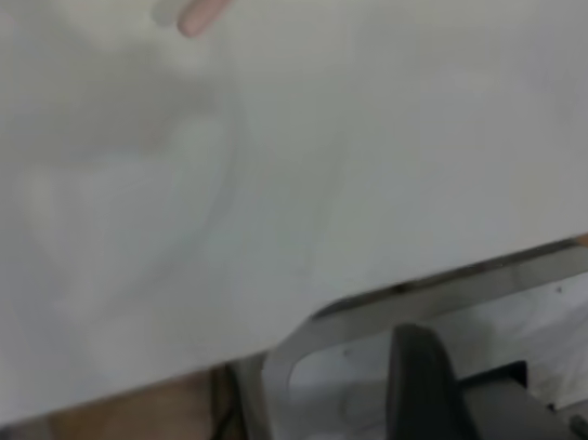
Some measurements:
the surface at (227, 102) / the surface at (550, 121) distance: 22.7 cm
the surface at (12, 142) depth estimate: 35.6 cm
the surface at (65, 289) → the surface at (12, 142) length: 9.2 cm
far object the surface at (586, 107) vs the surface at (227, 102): The surface at (586, 107)
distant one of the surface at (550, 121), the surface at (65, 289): The surface at (550, 121)
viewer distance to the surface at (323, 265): 44.3 cm
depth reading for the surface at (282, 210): 41.9 cm
